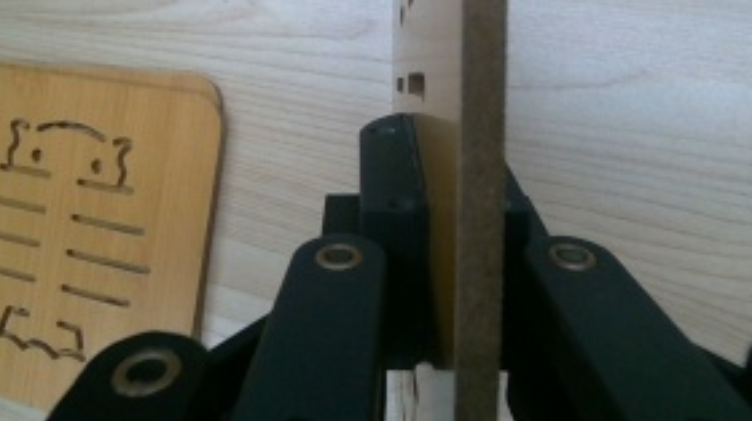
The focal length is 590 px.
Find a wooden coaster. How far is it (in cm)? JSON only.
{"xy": [79, 181], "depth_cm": 24.4}
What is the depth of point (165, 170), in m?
0.234
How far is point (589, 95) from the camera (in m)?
0.202
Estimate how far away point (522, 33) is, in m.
0.209
